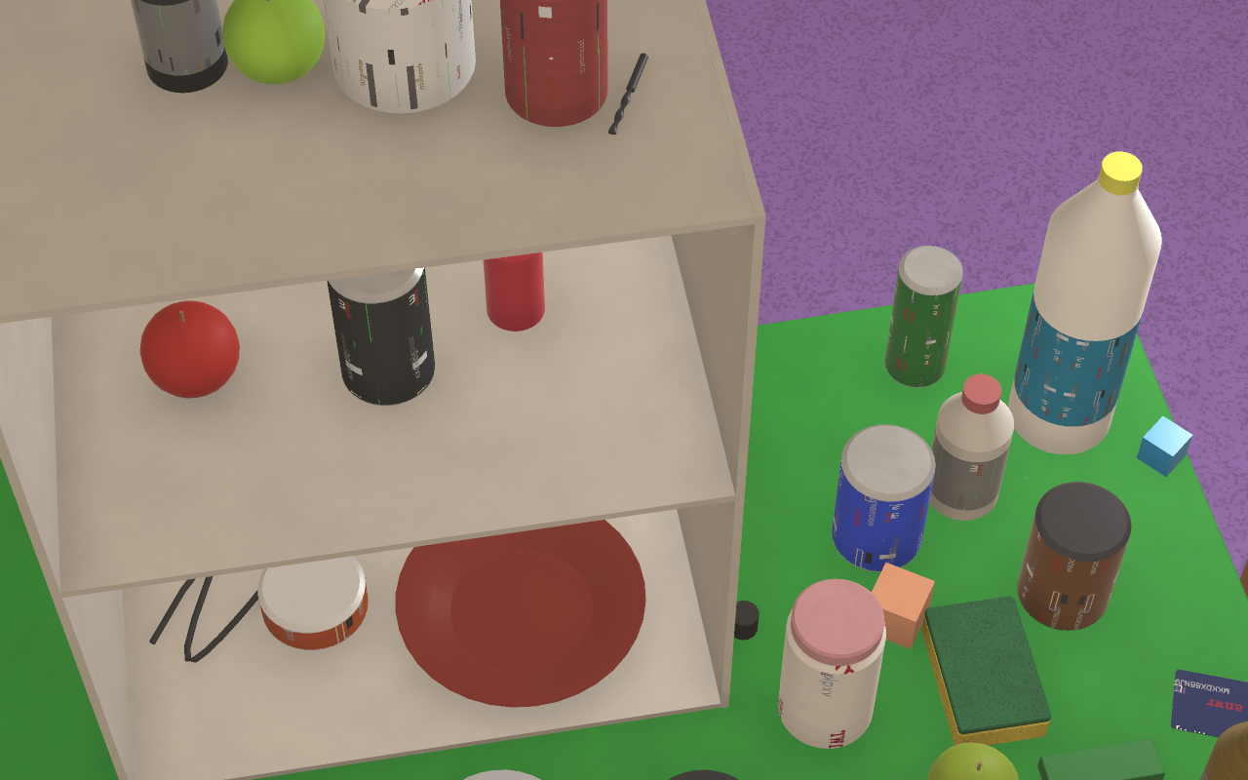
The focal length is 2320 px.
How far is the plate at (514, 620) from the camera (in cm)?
182.8
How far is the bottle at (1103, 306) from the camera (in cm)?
181.8
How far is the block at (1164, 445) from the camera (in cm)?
193.3
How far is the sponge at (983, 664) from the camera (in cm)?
185.6
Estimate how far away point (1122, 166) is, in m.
1.740
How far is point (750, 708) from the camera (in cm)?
181.5
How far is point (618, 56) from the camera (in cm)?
143.1
